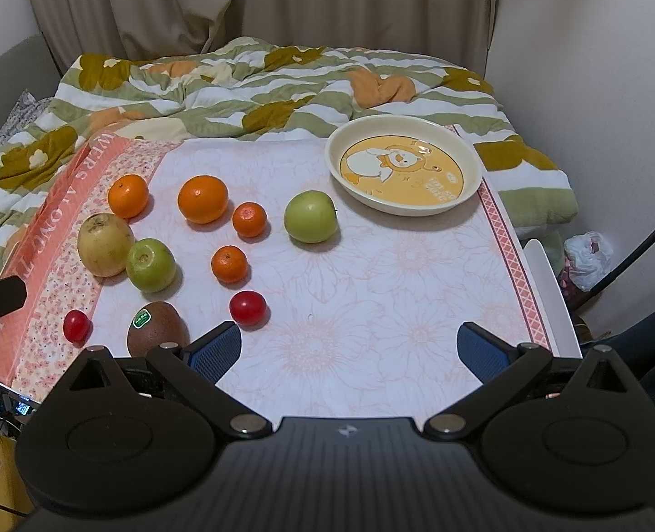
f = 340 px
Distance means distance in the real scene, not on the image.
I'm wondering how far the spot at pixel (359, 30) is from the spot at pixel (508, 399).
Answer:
Around 157.0 cm.
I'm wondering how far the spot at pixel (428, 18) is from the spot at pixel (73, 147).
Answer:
Around 150.4 cm.
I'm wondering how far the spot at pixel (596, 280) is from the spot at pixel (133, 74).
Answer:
Around 154.2 cm.
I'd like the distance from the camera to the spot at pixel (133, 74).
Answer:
About 90.1 cm from the camera.
